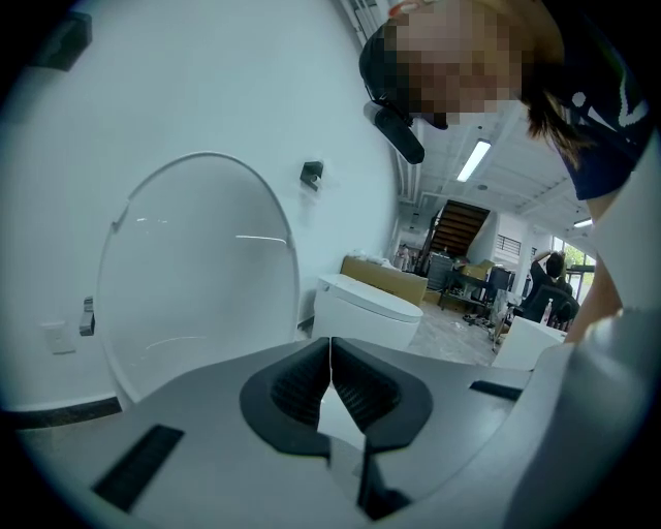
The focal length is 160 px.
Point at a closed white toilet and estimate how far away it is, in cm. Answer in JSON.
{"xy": [367, 308], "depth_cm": 87.1}
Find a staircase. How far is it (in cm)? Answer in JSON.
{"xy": [461, 223], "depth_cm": 386.8}
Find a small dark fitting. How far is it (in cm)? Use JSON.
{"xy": [312, 174], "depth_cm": 76.3}
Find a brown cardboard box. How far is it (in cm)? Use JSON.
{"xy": [384, 277], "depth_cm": 142.6}
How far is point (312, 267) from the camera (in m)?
1.152
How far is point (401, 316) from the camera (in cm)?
80.1
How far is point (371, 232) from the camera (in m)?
2.339
